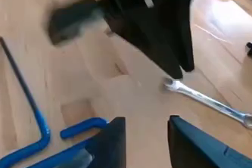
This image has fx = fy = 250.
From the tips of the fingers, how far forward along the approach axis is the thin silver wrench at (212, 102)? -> Roughly 0.155 metres ahead of the tips.
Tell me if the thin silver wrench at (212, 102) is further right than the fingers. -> Yep
